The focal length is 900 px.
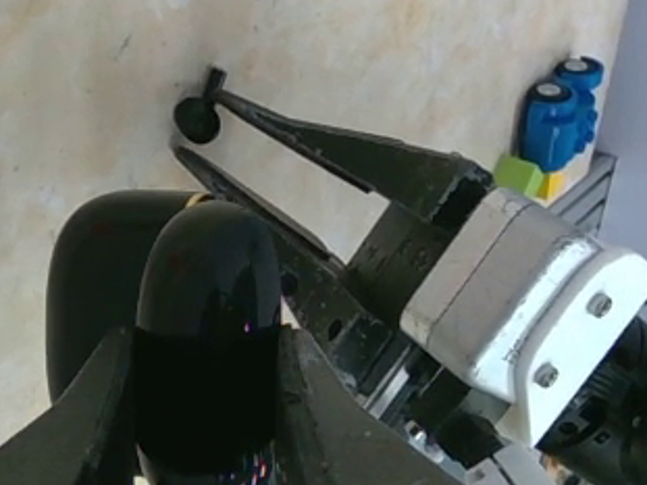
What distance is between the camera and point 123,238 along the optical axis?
158mm

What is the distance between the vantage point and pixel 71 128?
291 mm

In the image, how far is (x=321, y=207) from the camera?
1.484 feet

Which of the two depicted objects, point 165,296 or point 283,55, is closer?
point 165,296

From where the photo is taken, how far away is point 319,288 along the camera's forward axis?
282 millimetres

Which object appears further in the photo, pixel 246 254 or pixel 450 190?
pixel 450 190

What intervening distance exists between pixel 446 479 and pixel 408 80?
413 mm

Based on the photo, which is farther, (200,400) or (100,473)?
(200,400)

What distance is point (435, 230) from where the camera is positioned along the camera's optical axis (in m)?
0.26

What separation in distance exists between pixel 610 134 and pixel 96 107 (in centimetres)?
69.2

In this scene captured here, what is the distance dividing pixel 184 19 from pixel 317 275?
4.26 inches

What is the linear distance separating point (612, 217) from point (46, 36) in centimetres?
75.4

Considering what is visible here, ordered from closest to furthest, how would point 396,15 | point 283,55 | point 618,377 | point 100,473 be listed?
point 100,473 → point 618,377 → point 283,55 → point 396,15

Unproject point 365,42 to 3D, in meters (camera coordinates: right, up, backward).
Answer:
(0.018, 0.095, -0.434)

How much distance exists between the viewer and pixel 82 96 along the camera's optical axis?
290mm

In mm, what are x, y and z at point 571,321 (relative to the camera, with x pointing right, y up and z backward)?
(55, -18, -210)

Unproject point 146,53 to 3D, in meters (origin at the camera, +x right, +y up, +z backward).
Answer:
(-0.062, 0.066, -0.310)

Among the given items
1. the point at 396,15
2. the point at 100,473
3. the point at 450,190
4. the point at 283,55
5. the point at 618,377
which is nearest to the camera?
the point at 100,473

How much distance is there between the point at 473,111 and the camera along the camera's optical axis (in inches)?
22.75

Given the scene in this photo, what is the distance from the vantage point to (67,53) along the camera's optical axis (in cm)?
27.8

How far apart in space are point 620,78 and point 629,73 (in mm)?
10

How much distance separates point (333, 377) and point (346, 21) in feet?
1.04

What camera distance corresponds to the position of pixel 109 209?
6.33 inches
